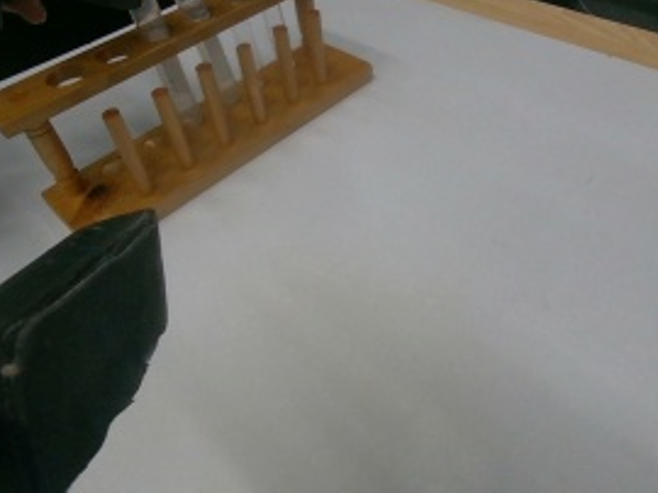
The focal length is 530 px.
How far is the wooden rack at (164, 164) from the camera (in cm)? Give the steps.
True size ~ 19.8 cm
Edges: (50, 167), (322, 41)
Size in the image = sqrt((322 - 50)**2 + (167 - 41)**2) = 300 px
Depth = focal length * true size / size in the image = 530 * 19.8 / 300 = 35.0 cm
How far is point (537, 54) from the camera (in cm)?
43.7
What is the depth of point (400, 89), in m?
0.414
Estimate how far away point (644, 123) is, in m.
0.365
